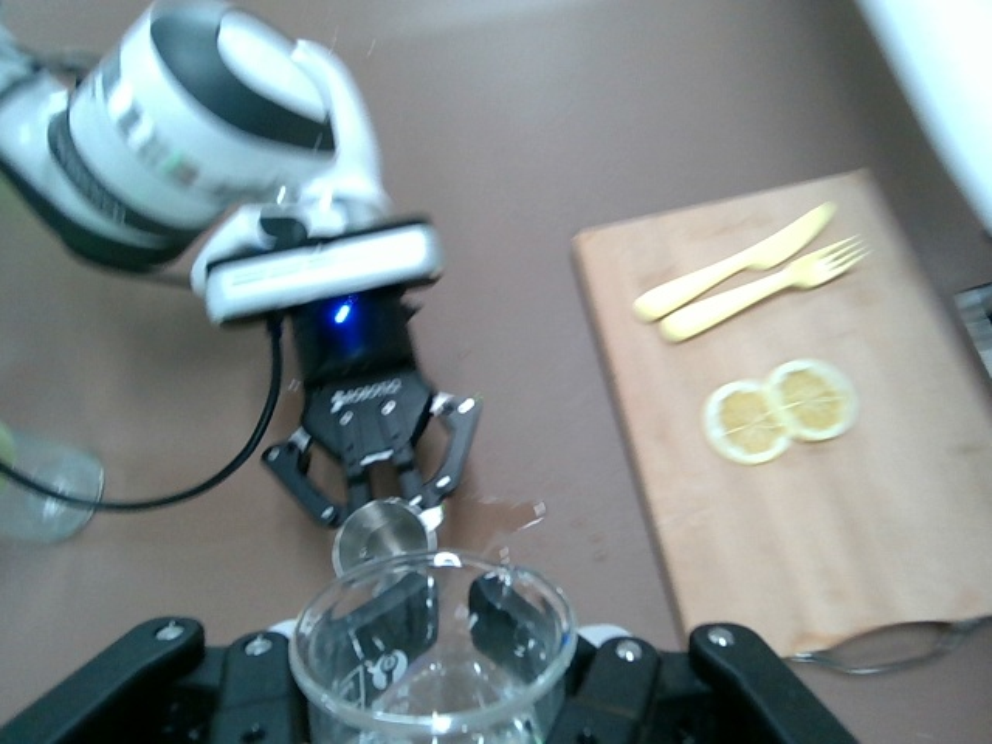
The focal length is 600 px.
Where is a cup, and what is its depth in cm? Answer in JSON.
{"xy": [436, 647], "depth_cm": 12.7}
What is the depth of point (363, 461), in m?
0.335
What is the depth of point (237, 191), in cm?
32.3
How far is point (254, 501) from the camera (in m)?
0.454
